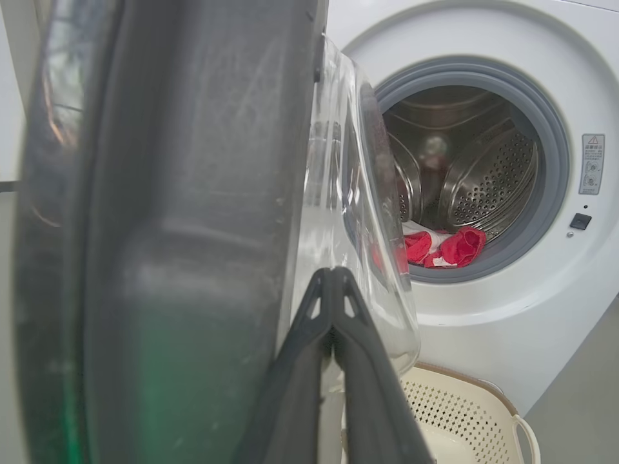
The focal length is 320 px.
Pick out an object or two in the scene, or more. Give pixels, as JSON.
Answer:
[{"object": "round glossy black door", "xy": [176, 193]}]

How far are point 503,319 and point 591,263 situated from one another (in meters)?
0.157

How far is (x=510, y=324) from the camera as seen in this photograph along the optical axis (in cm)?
49.9

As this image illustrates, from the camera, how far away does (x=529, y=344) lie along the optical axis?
50.3 centimetres

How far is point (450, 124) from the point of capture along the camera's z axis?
74.4 centimetres

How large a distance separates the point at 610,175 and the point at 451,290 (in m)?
0.281

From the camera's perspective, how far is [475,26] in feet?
1.243

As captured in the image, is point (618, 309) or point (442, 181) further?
point (618, 309)

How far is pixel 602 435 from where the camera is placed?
605 millimetres

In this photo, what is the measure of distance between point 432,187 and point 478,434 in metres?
0.578

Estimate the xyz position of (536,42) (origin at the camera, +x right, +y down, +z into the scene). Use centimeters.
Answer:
(27.7, -23.4, 36.3)

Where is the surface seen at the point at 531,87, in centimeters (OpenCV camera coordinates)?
(28.7, -18.8, 38.4)

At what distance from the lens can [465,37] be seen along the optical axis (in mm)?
387

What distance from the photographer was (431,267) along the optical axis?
53.1 centimetres

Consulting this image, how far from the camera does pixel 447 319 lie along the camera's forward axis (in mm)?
543

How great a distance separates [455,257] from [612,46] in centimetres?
34.6

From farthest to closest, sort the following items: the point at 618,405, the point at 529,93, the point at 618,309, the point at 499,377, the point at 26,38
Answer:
the point at 26,38 > the point at 618,309 > the point at 618,405 > the point at 499,377 > the point at 529,93

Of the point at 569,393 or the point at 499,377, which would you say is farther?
the point at 569,393
